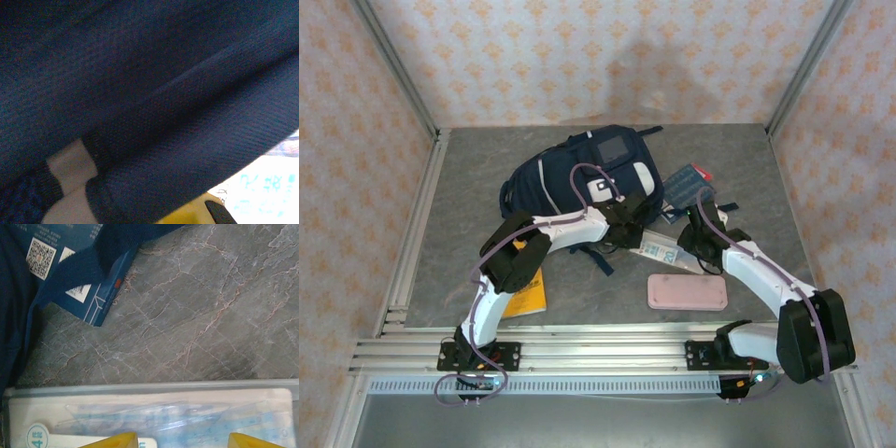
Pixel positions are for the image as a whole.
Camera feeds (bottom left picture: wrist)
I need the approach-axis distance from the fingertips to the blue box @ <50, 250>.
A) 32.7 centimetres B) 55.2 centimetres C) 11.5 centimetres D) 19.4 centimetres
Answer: C)
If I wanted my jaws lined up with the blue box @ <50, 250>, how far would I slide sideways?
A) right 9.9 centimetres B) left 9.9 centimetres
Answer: B)
